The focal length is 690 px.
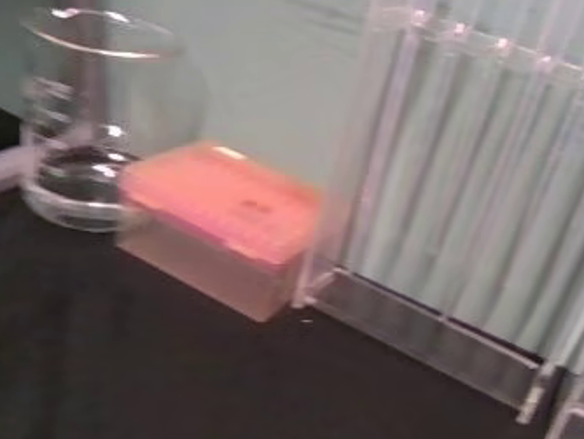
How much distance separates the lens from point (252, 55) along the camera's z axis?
0.461m

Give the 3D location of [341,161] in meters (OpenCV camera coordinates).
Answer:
(0.030, -0.034, 0.412)

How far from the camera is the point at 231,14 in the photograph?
46.0cm

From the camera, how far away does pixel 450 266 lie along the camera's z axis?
17.04 inches

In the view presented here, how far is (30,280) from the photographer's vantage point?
1.290ft

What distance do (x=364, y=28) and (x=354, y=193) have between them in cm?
9.9

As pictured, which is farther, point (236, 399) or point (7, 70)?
point (7, 70)

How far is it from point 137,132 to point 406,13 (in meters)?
0.175

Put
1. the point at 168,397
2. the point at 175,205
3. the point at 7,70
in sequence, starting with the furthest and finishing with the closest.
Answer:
the point at 7,70, the point at 175,205, the point at 168,397

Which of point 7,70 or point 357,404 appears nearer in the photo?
point 357,404

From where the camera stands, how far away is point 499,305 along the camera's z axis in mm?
425

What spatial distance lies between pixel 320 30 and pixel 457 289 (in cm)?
18.4

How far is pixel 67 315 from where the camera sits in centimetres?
37.3

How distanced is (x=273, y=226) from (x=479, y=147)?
0.129 meters

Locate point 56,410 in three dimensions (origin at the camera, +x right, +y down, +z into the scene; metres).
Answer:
(-0.104, 0.085, 0.313)

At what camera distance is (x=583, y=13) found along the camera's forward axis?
0.347 m

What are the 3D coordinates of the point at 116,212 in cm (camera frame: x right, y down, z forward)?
(-10.9, -0.4, 44.6)

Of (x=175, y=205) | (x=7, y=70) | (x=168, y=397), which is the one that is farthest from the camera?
(x=7, y=70)

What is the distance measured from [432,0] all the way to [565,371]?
235mm

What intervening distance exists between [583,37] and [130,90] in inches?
9.95

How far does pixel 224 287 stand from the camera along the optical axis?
40.5 cm

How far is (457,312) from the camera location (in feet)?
1.443

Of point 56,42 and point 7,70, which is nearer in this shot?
point 56,42
